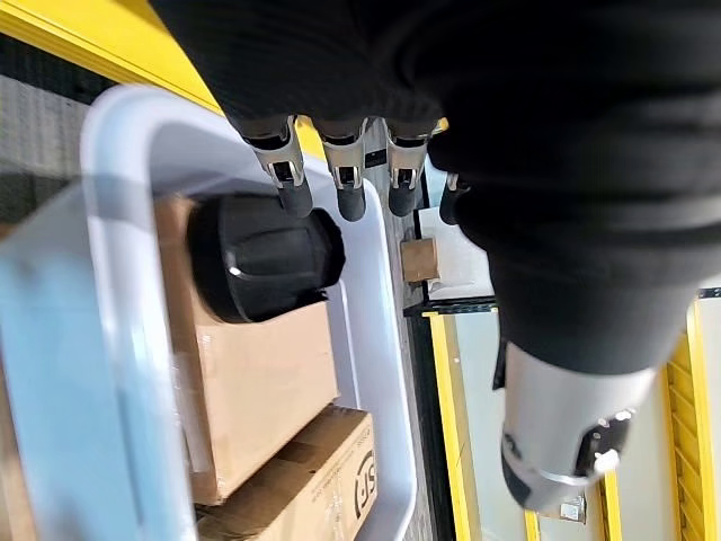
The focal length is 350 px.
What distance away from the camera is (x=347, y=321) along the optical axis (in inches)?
18.73

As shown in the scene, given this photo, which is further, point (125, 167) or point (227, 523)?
point (227, 523)

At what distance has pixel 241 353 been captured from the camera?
0.298 m

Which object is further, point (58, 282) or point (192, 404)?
point (192, 404)

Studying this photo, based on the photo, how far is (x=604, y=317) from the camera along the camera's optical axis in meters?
0.058

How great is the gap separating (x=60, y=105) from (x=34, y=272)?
14.52 inches

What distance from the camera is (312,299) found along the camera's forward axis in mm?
357

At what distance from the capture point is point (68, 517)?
249 mm

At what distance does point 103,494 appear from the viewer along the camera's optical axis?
0.216 m

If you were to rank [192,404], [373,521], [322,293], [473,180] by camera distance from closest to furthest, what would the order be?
[473,180], [192,404], [322,293], [373,521]

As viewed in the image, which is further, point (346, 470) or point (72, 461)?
point (346, 470)

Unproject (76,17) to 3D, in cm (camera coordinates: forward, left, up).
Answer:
(33.5, 28.2, 26.4)

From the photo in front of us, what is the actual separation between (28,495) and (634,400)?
0.419 m

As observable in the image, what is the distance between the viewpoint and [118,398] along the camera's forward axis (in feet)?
0.501

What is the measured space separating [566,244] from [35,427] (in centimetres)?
36.4

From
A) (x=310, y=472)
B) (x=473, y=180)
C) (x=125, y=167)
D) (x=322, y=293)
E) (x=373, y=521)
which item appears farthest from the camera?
(x=373, y=521)

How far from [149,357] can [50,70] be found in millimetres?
541

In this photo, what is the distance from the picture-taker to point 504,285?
0.068m

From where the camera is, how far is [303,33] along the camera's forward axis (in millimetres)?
62

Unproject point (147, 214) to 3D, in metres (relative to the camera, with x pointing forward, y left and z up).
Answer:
(0.158, 0.099, 0.034)

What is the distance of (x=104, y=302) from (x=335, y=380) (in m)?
0.314

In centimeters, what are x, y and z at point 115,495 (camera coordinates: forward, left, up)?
(20.7, 14.8, -12.0)

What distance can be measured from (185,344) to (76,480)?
0.362 ft
